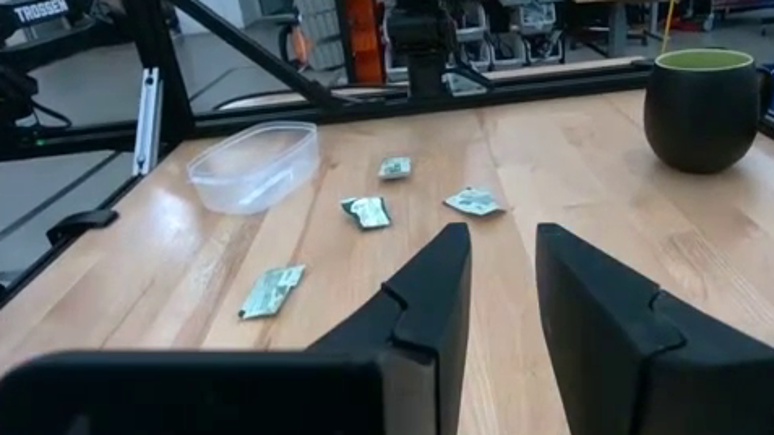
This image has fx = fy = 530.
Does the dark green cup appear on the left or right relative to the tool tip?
Right.

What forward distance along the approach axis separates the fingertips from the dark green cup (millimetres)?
Approx. 356 mm.

